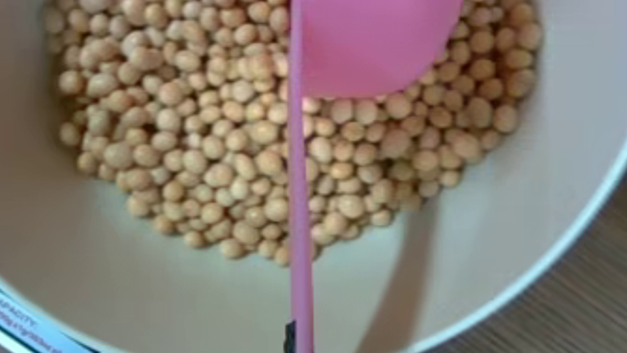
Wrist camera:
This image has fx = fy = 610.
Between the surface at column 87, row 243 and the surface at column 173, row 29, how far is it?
6.2 cm
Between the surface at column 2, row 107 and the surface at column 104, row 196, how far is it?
3.5 cm
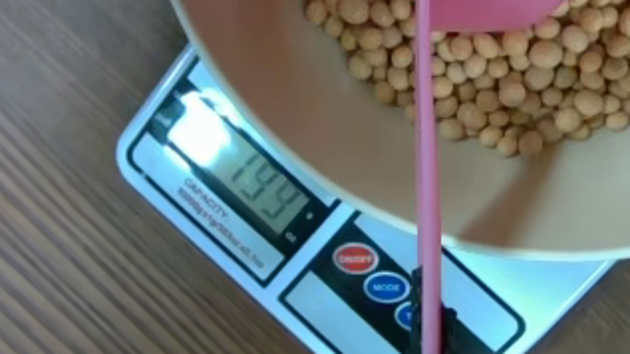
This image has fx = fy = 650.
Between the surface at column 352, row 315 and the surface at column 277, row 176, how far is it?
5.4 cm
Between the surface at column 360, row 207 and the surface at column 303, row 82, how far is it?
4.0 cm
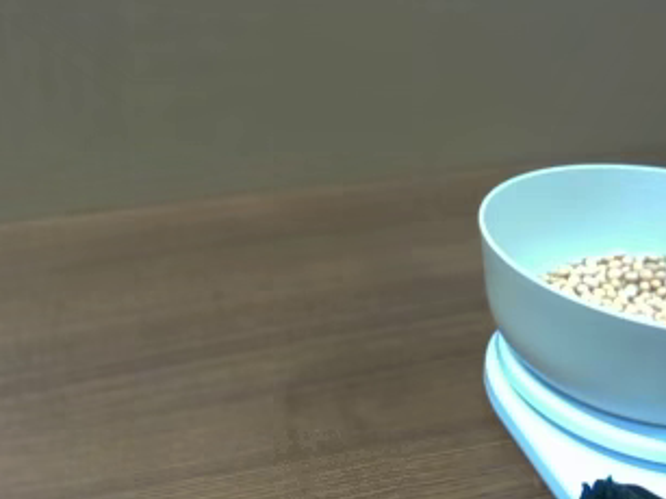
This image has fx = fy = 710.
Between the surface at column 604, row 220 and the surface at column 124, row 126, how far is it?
37.3 cm
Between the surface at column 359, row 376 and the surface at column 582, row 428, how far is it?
12.8 cm
